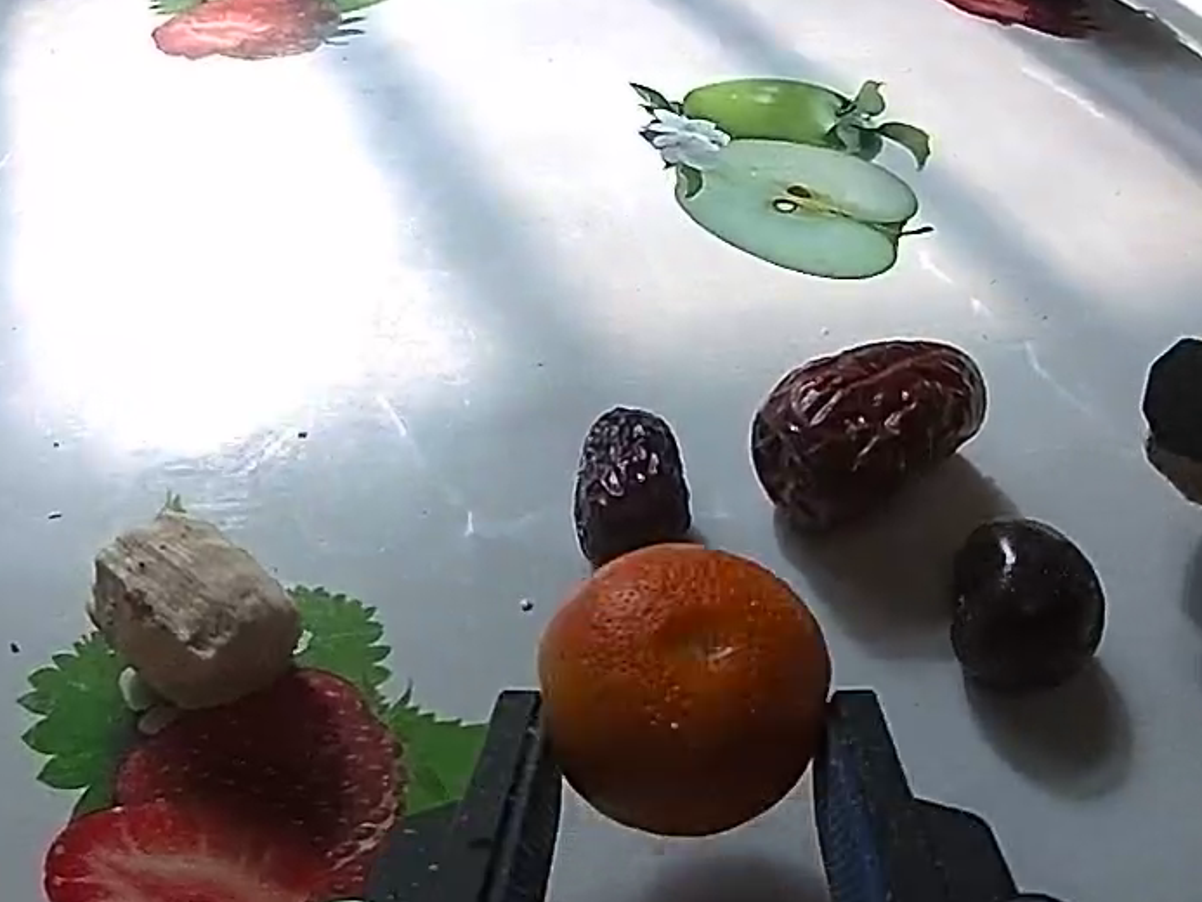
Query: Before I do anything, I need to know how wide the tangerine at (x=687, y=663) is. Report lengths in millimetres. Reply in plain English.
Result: About 31mm across.
